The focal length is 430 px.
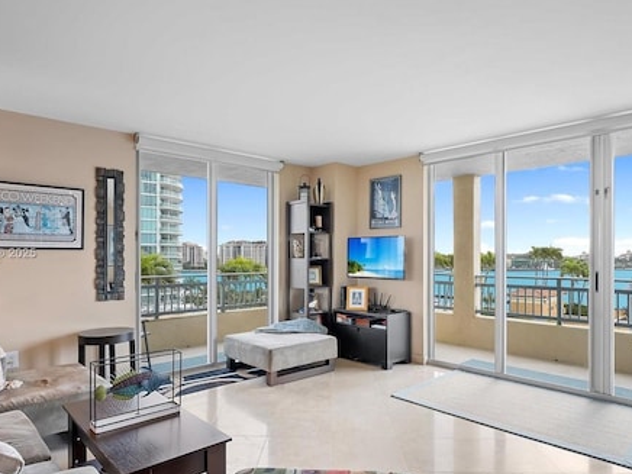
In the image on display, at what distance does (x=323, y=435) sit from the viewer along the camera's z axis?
9.82 ft

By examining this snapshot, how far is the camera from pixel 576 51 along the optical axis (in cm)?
255

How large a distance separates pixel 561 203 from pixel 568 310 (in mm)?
1130

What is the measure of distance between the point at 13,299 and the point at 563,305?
5.13m

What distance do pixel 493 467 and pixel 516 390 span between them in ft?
5.36

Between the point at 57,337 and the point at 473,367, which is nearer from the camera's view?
the point at 57,337

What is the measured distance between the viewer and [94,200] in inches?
158

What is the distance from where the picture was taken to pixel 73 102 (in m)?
3.39

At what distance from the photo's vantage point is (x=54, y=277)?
3.75m

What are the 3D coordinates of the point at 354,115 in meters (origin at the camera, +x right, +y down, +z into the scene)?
(0.33, -1.02, 3.71)

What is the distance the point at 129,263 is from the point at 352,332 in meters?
2.61

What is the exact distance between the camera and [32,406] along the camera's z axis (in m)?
2.59

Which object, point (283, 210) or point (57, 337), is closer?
point (57, 337)

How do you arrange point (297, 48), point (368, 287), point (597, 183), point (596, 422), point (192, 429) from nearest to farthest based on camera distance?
1. point (192, 429)
2. point (297, 48)
3. point (596, 422)
4. point (597, 183)
5. point (368, 287)

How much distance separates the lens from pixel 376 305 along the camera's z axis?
5475 millimetres

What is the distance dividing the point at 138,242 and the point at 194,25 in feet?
8.40

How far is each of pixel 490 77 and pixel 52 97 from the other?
10.3 feet

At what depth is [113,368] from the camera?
401 centimetres

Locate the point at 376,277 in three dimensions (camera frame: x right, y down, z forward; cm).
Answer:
(75, 51, 541)

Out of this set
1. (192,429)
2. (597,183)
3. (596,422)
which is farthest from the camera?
(597,183)

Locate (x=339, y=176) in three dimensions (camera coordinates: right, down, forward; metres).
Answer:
(0.31, -0.77, 5.60)

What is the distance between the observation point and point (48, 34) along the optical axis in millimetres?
2400
